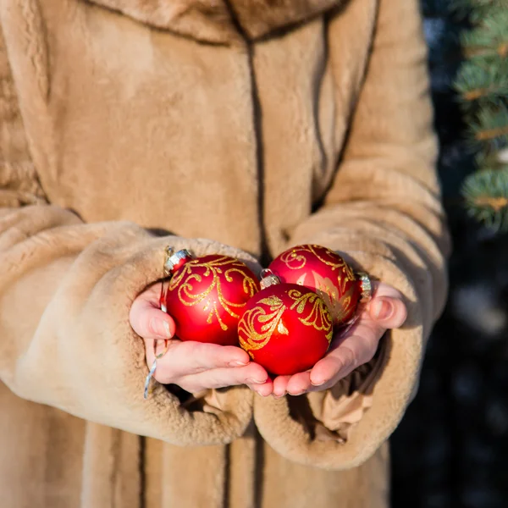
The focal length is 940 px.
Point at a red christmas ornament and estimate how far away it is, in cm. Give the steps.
Location: (209, 298)
Endpoints: (184, 339), (234, 258)
Size in the image = √((234 - 184)² + (339 - 258)²) = 95 px
True size ≈ 6.4 cm
Distance from the camera = focal length · true size / size in the image = 940 · 6.4 / 95 = 63.3 cm
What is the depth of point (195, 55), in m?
0.748
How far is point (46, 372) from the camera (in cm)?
67.6
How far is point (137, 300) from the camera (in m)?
0.650
